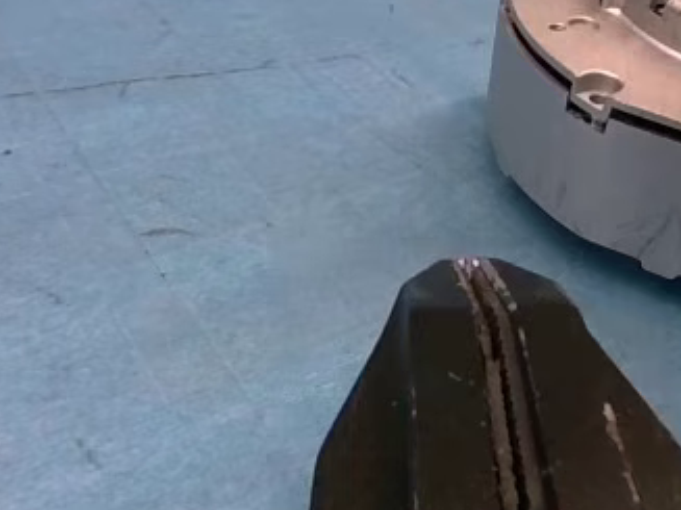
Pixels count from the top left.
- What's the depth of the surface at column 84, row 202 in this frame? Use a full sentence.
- The range from the camera to the surface at column 84, row 202 is 14.9 centimetres.
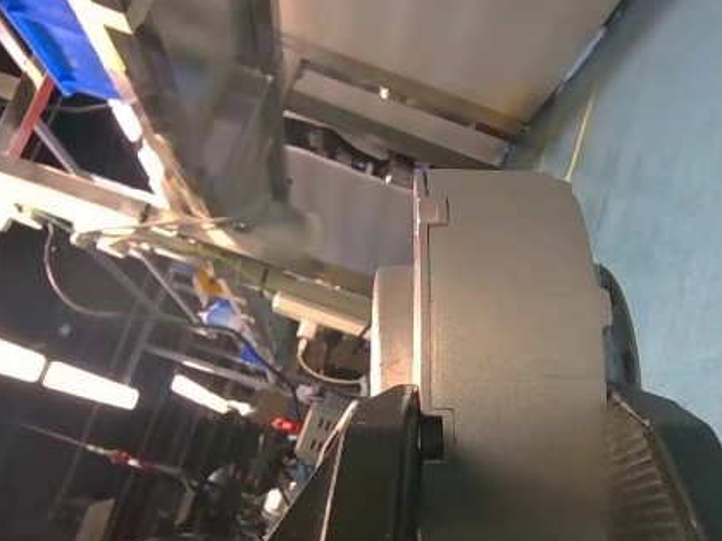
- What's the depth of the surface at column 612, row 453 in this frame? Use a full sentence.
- The range from the camera to the surface at column 612, row 453 is 8.4 centimetres.
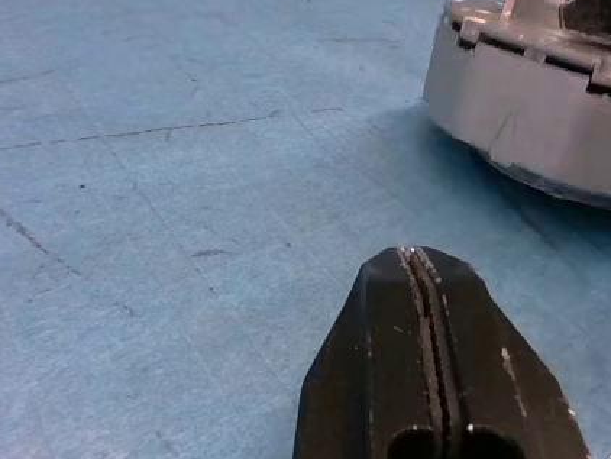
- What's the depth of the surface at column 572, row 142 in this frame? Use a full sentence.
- The range from the camera to the surface at column 572, row 142 is 12.5 centimetres.
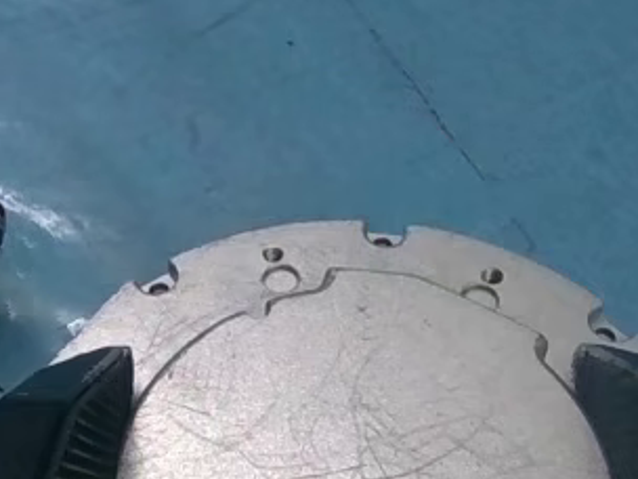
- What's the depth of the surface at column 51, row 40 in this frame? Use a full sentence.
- The range from the camera to the surface at column 51, row 40 is 19.5 centimetres.
